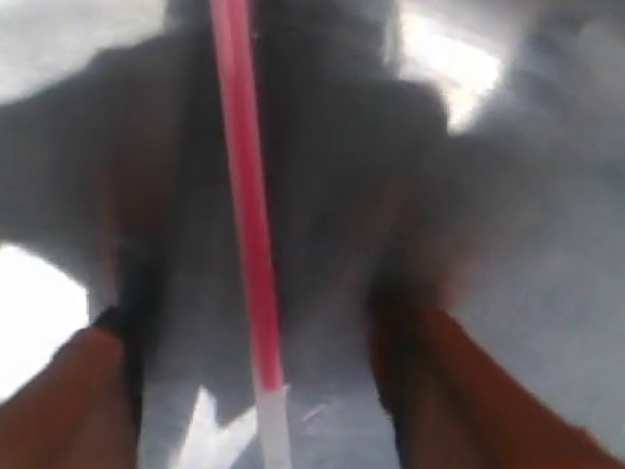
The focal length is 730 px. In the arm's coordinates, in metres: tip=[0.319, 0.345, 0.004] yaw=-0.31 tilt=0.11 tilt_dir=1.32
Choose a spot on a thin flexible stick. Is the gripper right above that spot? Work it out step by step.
Thin flexible stick: at (238, 140)
Going straight down, the gripper lands at: (273, 361)
Error right in the picture: about -0.006 m
Error up in the picture: about 0.039 m
Picture right, in the arm's axes = (cos(yaw), sin(yaw)) = (cos(-0.31), sin(-0.31)) = (0.952, -0.305)
Picture up, in the arm's axes = (-sin(yaw), cos(yaw)) = (0.305, 0.952)
Move = error right * picture right + error up * picture up = -0.006 * (0.952, -0.305) + 0.039 * (0.305, 0.952) = (0.006, 0.039) m
New position = tip + move = (0.319, 0.345) + (0.006, 0.039) = (0.325, 0.384) m
Length of the move = sqrt(0.006^2 + 0.039^2) = 0.039 m
Lined up (within 0.02 m)? 0.039 >= 0.02, so no
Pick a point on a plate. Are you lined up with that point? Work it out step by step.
Plate: at (576, 140)
Going straight down, the gripper lands at: (273, 361)
Error right in the picture: about 0.042 m
Error up in the picture: about 0.040 m
Picture right, in the arm's axes = (cos(yaw), sin(yaw)) = (cos(-0.31), sin(-0.31)) = (0.952, -0.305)
Picture up, in the arm's axes = (-sin(yaw), cos(yaw)) = (0.305, 0.952)
Move = error right * picture right + error up * picture up = 0.042 * (0.952, -0.305) + 0.040 * (0.305, 0.952) = (0.052, 0.025) m
New position = tip + move = (0.319, 0.345) + (0.052, 0.025) = (0.371, 0.370) m
Length of the move = sqrt(0.052^2 + 0.025^2) = 0.058 m
Lined up (within 0.02 m)? 0.058 >= 0.02, so no
